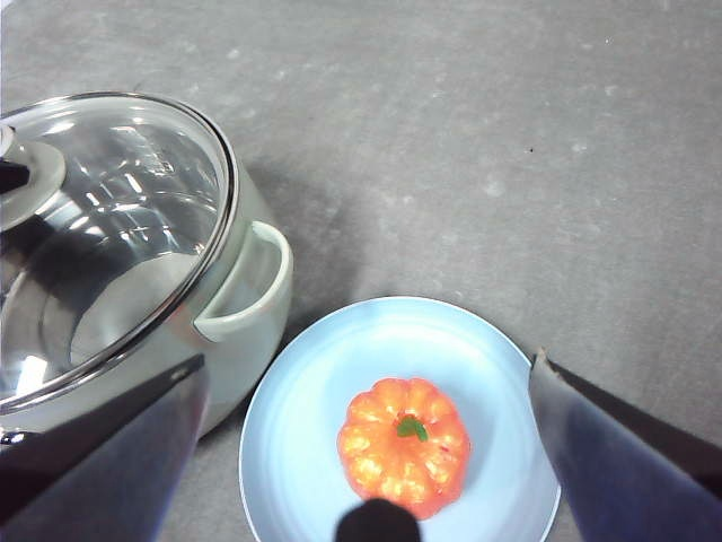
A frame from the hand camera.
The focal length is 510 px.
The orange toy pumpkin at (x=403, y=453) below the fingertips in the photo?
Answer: Yes.
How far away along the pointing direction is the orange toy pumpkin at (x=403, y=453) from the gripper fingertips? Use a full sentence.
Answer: The orange toy pumpkin at (x=403, y=453) lies ahead of the gripper tips, along the gripper axis, by 11.1 centimeters.
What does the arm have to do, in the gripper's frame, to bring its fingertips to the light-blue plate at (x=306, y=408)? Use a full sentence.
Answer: The arm brings its fingertips to the light-blue plate at (x=306, y=408) by translating the gripper 4.4 centimeters to the left, 14.9 centimeters down and 18.5 centimeters forward.
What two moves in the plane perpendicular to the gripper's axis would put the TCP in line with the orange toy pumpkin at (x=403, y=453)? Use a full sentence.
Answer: To center the orange toy pumpkin at (x=403, y=453) on the tool axis, the gripper moves 1.9 centimeters to the right and 12.4 centimeters down.
